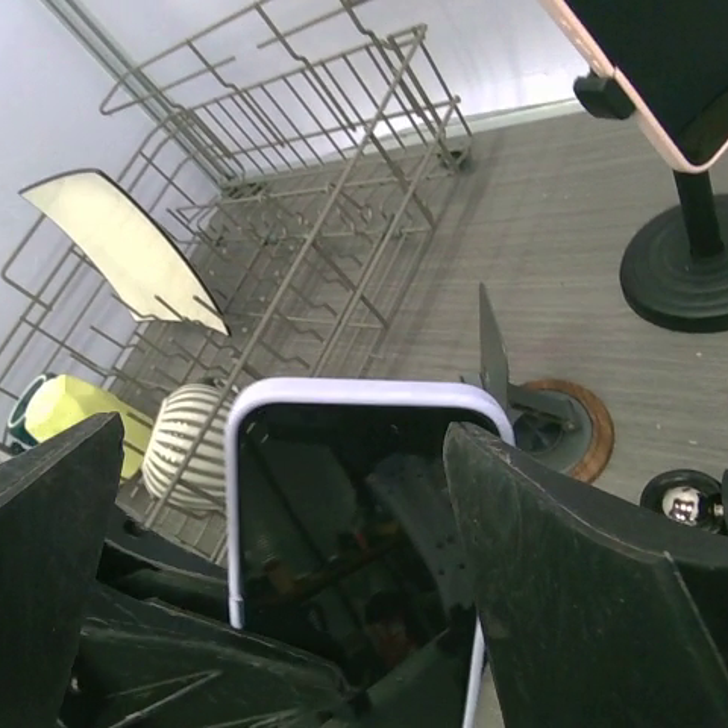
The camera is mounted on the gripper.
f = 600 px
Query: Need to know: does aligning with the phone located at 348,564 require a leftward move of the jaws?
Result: No
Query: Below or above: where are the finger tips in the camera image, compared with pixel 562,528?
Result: Above
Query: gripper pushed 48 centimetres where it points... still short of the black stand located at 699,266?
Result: No
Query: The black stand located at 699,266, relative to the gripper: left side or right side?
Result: Right
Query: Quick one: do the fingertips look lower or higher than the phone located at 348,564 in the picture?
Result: Higher
